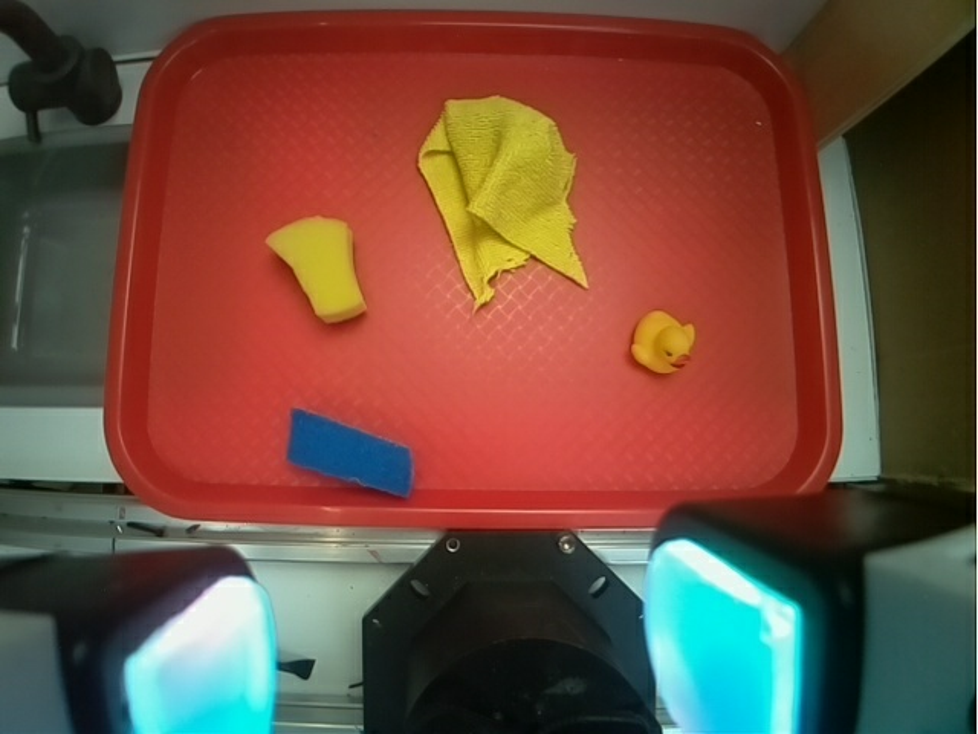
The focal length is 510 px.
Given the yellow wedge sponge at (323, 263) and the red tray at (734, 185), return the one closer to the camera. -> the yellow wedge sponge
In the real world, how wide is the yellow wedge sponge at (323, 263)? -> 3.3 centimetres
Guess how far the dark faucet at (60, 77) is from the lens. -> 26.7 centimetres
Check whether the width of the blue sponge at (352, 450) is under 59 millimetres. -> yes
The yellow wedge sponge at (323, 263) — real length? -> 5.7 centimetres
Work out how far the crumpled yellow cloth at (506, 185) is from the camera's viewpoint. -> 25.4 centimetres
